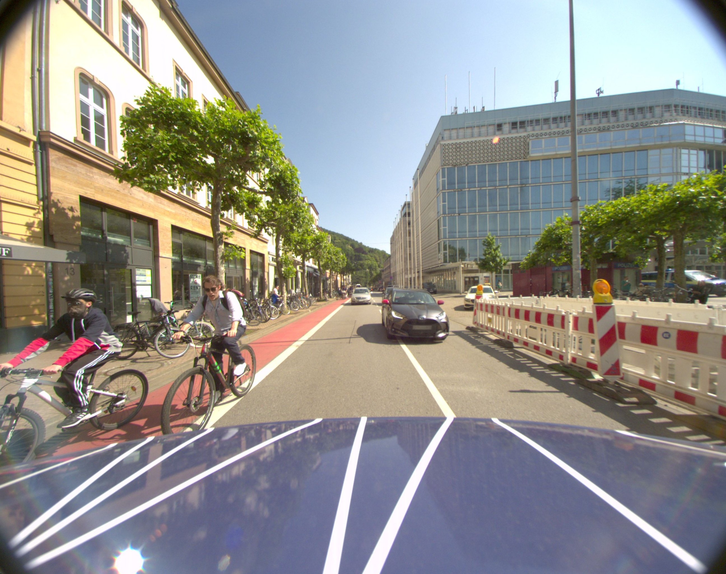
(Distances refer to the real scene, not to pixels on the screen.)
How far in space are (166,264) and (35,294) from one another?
15.6ft

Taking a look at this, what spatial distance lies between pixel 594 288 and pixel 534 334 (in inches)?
542

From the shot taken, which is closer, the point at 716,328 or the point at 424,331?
the point at 716,328

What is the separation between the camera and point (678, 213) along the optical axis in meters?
9.53

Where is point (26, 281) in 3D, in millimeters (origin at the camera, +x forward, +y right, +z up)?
(6924, -9184, 236)

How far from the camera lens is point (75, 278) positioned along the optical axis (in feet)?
26.2

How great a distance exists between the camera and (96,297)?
8.82 m

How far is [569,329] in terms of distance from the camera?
4.57 m

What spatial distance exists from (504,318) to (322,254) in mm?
15931

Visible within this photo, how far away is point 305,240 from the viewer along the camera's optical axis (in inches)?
757

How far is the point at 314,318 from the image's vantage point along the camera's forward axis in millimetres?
14103

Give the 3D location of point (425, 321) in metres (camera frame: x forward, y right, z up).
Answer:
(7.40, 1.79, -0.91)

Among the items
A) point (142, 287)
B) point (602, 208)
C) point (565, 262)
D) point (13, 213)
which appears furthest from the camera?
point (565, 262)

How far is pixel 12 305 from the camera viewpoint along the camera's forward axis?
6.66 m

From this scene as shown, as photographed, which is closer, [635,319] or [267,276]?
[635,319]

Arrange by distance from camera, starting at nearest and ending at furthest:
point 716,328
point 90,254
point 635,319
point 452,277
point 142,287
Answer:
point 716,328, point 635,319, point 90,254, point 142,287, point 452,277

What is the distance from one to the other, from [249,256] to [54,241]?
1270 centimetres

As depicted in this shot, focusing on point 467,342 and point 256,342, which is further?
point 256,342

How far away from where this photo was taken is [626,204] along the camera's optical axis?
36.7 ft

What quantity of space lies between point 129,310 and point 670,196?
78.3 feet

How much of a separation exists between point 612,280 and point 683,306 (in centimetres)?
719

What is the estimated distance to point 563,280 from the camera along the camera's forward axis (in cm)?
2000

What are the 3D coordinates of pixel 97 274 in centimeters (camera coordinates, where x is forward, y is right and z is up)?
(1058, -1105, 64)
